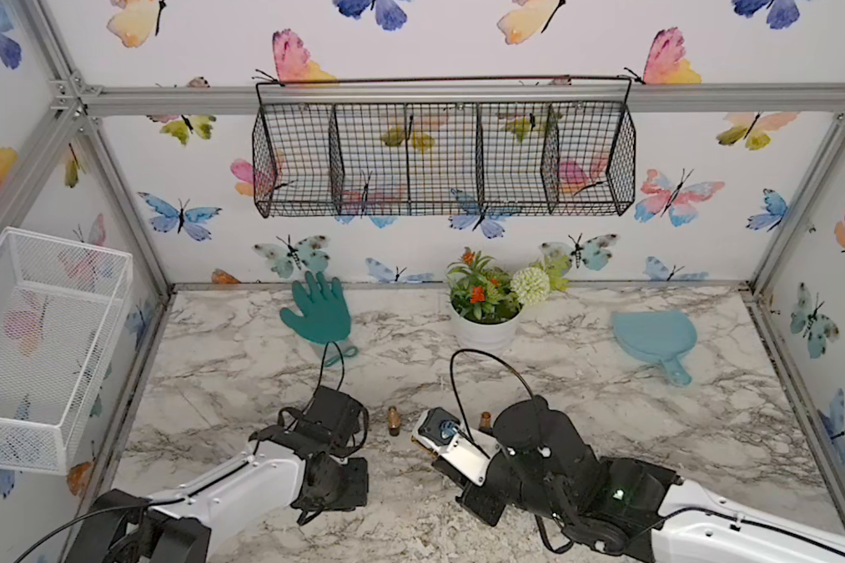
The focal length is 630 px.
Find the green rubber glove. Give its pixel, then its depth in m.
(323, 319), 1.189 m
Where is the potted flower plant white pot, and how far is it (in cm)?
(487, 301), 100.6 cm
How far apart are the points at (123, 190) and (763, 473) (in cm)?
115.1
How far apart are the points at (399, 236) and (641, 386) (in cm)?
51.9
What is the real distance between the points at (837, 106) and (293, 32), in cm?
82.4
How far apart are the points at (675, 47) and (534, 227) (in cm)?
37.7
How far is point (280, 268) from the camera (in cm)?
124.6
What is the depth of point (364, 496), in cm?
82.6
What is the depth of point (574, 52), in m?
0.931
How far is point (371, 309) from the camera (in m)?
1.198
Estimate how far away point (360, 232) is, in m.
1.176
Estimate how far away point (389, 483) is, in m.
0.967
